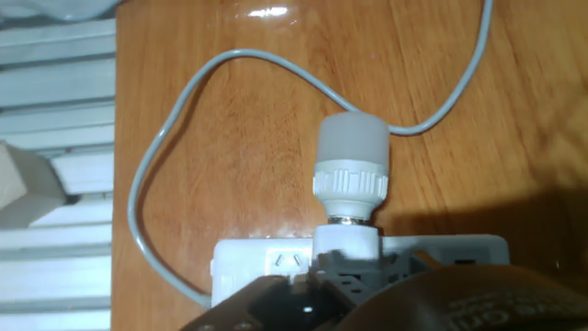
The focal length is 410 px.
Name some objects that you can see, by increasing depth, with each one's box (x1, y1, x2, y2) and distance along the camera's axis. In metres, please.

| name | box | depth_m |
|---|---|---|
| white bulb socket adapter | [313, 112, 390, 224] | 0.251 |
| white power strip | [210, 234, 510, 306] | 0.309 |
| white box | [0, 143, 66, 228] | 0.325 |

